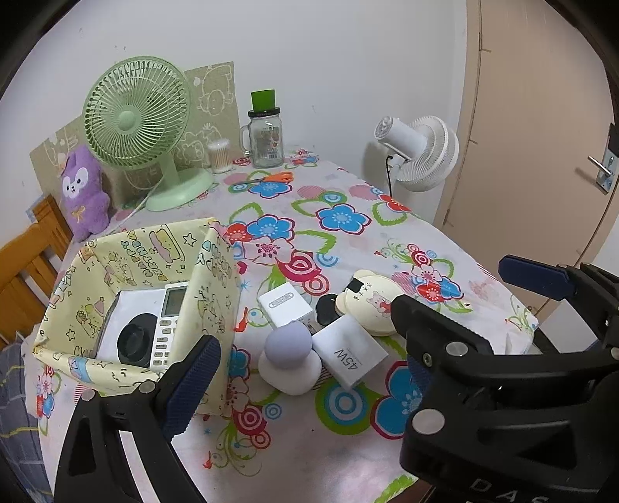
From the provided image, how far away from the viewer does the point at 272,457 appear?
0.14 m

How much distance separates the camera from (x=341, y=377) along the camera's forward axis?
6.67 inches

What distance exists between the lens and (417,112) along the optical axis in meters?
0.80

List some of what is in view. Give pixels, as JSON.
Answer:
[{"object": "metal handle", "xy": [599, 166]}, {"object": "beige door", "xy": [543, 127]}]

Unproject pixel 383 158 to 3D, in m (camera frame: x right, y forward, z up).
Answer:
(0.293, 0.883, 0.379)

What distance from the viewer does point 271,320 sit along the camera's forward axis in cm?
21.5

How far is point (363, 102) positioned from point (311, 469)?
898 millimetres

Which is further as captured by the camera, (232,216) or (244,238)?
(232,216)

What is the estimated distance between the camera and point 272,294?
0.23 meters

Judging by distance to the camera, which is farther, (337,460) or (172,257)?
(172,257)

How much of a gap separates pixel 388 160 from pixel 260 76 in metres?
0.47

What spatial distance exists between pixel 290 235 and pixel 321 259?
6.5cm

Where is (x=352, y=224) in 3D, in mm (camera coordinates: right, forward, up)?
(64, 356, 41)

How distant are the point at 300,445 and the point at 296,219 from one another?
0.30 m

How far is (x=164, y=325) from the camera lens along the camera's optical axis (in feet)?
0.65

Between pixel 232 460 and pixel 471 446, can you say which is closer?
pixel 471 446

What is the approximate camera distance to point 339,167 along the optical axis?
0.52 m

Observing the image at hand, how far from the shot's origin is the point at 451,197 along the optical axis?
3.741 ft
